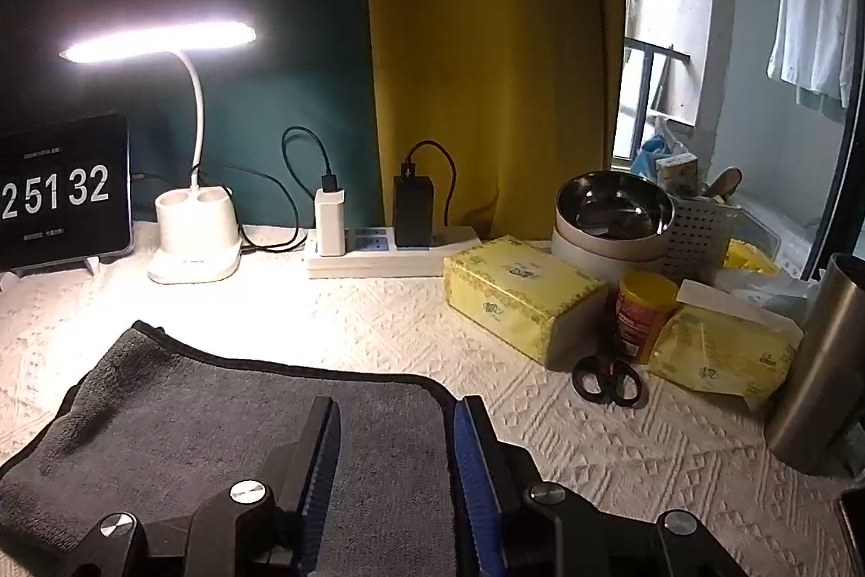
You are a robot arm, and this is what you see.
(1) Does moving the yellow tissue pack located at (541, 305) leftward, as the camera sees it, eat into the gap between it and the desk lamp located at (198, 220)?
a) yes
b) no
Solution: a)
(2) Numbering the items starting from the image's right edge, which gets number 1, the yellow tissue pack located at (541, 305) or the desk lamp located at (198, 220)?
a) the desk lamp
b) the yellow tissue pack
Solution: b)
